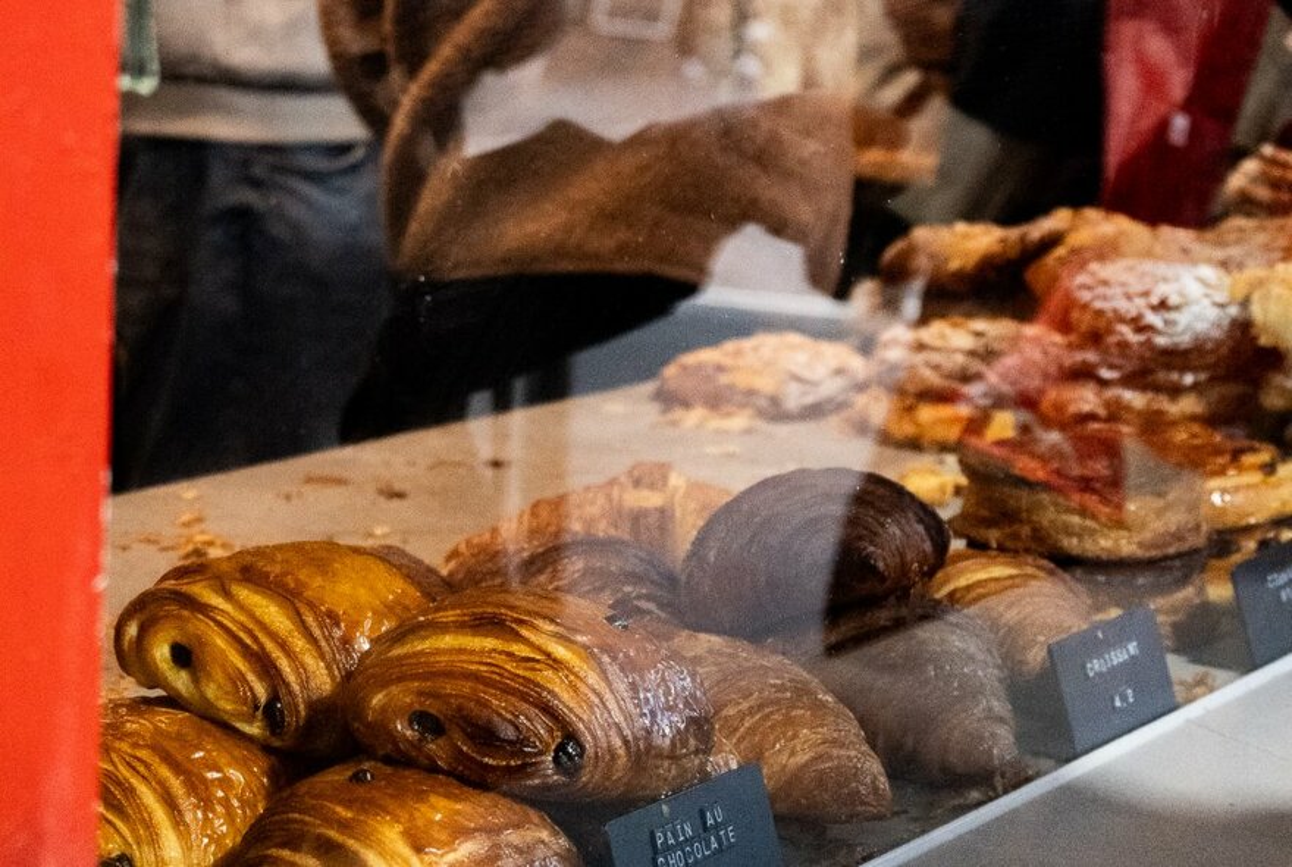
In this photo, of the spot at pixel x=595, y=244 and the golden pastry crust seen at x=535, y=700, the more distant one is the spot at pixel x=595, y=244.
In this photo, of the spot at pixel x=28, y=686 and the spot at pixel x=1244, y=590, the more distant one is the spot at pixel x=1244, y=590.
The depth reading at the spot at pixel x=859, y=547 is 82.6 cm.
